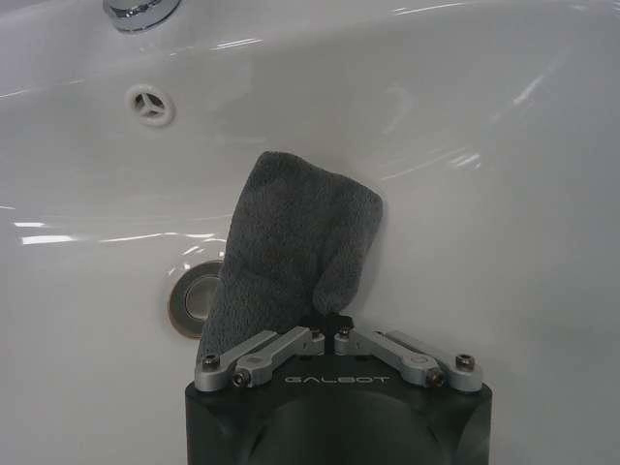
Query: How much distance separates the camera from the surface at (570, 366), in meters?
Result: 0.213 m
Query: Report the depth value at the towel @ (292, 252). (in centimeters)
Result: 19.9 cm
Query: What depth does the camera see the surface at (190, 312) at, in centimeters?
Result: 26.3 cm
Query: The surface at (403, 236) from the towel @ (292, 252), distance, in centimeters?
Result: 8.3 cm
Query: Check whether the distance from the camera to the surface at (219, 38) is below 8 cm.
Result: no
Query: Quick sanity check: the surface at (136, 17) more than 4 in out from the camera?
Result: yes
